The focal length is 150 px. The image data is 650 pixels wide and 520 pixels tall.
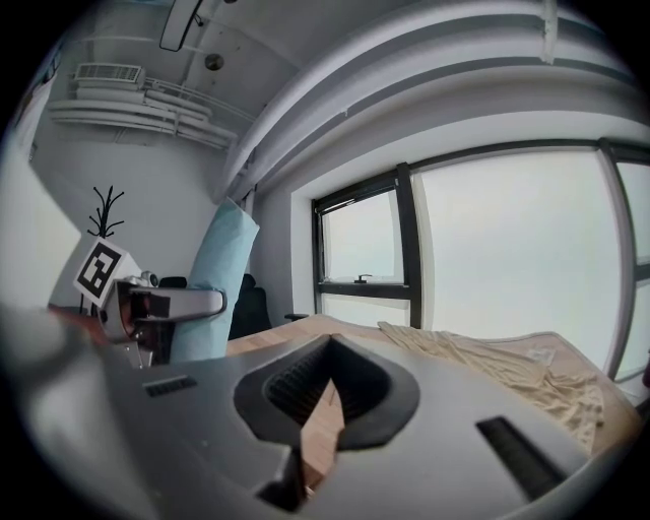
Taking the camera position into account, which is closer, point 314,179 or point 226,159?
point 314,179

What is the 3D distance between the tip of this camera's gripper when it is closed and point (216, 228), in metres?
0.173

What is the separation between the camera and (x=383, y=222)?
1.154 m

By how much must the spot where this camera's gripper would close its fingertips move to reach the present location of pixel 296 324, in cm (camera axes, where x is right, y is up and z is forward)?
(-19.7, -36.3, 79.4)

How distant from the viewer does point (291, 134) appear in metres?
0.864

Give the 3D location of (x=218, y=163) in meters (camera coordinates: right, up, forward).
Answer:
(-1.594, 1.377, 1.734)

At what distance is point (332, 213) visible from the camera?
1.499 m

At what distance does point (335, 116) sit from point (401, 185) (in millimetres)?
668

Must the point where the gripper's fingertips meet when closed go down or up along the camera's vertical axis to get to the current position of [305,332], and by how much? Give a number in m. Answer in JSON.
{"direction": "down", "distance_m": 0.351}

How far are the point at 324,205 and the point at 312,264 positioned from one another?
1.946 feet

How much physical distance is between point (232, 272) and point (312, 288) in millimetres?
1332

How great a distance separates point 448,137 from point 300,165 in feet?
3.892

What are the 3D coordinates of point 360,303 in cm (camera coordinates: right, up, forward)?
(26.4, -38.4, 125.7)

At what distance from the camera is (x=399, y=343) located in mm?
572

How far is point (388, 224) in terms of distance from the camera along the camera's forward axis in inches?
44.45

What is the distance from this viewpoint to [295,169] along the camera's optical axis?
1.345 meters

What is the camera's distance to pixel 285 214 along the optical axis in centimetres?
139.6

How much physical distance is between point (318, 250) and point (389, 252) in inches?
26.78

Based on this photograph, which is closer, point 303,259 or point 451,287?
point 451,287

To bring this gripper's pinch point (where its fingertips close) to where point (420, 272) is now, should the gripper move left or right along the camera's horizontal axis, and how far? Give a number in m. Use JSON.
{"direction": "right", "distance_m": 0.585}

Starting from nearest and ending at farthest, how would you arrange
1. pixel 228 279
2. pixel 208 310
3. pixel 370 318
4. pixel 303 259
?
1. pixel 208 310
2. pixel 228 279
3. pixel 370 318
4. pixel 303 259

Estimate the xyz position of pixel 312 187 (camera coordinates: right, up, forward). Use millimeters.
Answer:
(-146, 624, 1283)

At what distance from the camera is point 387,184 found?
1057mm

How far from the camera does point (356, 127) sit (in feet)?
2.874

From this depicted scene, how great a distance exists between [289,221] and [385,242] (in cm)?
84.0

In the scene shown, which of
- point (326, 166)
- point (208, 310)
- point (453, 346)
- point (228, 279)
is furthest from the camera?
point (326, 166)

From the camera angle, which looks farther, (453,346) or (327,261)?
(327,261)
